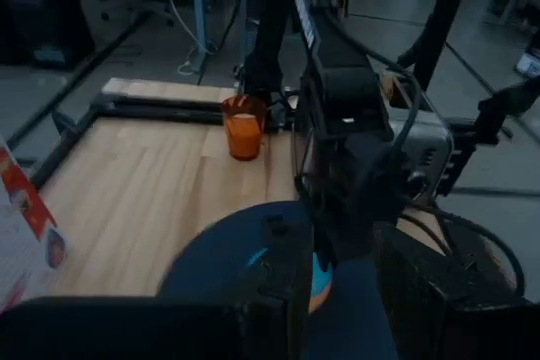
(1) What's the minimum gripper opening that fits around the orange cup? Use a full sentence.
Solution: In reality, the orange cup is 3.1 inches wide.
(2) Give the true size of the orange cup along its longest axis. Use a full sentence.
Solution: The estimate for the length of the orange cup is 5.3 inches.
